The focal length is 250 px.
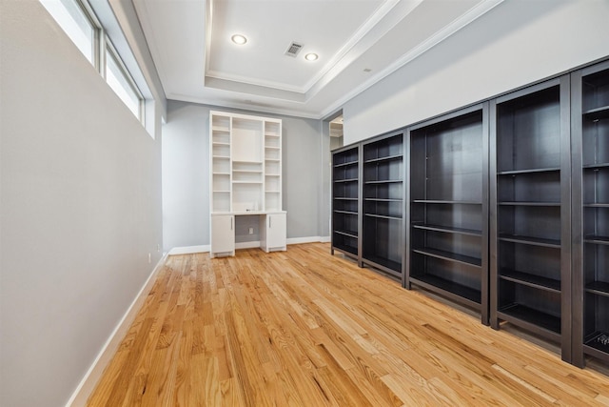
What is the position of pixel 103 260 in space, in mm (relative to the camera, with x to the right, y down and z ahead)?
(-1329, 377, 1674)

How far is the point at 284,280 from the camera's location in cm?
321

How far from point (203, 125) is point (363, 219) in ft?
11.2

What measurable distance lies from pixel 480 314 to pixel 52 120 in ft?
10.6

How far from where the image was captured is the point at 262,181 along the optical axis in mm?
5035

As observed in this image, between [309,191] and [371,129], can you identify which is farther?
[309,191]

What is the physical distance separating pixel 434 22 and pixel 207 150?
3.95m

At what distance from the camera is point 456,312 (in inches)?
91.7

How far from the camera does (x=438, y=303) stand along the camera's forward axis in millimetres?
2520

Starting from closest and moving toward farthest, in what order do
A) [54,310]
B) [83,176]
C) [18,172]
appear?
[18,172], [54,310], [83,176]

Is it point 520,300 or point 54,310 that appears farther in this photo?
point 520,300

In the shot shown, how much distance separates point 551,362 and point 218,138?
503 centimetres

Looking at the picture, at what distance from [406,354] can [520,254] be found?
1.34 m

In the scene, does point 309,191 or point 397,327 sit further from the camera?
point 309,191

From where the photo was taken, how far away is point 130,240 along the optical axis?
229 cm

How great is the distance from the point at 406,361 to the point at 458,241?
4.96ft

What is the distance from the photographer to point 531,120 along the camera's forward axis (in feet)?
6.73

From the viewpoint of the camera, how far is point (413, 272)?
289 centimetres

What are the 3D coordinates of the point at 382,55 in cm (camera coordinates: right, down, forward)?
(99, -189, 324)

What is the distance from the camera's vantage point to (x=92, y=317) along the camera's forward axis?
59.2 inches

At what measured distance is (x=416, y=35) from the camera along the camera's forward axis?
283cm

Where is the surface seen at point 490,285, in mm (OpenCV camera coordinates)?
(1525, 671, 2078)

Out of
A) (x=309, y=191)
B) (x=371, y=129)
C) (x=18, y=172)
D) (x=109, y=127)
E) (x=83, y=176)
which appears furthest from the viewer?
(x=309, y=191)
